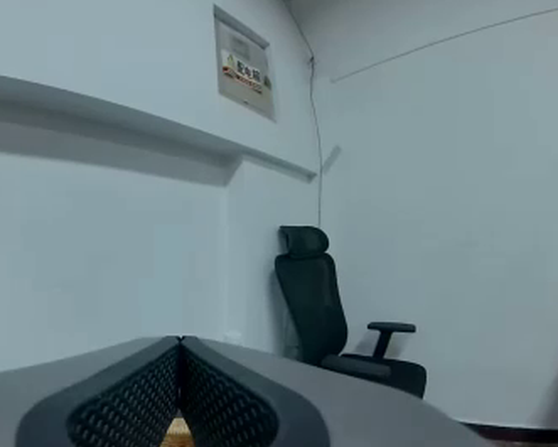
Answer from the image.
proximity winner pixel [297, 252] vs pixel [117, 172]: pixel [117, 172]
measured depth of pixel [316, 70]: 166 cm
depth margin pixel [319, 32] over pixel [413, 171]: 24 cm
d(pixel [285, 216], pixel [241, 149]): 44 cm
